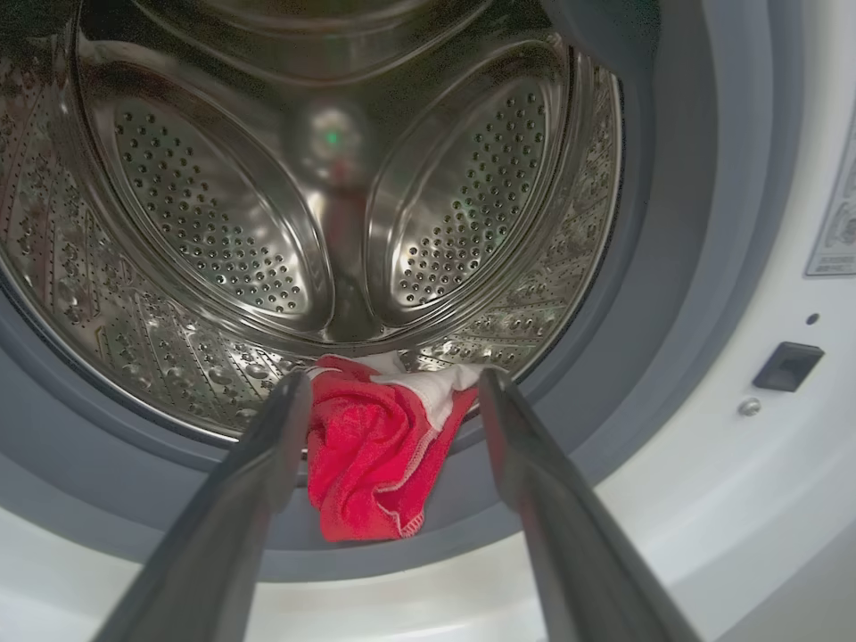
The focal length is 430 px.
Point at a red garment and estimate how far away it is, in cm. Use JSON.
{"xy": [366, 465], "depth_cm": 21.0}
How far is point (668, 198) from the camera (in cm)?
14.4
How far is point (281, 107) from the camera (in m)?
0.424
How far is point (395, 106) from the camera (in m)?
0.415
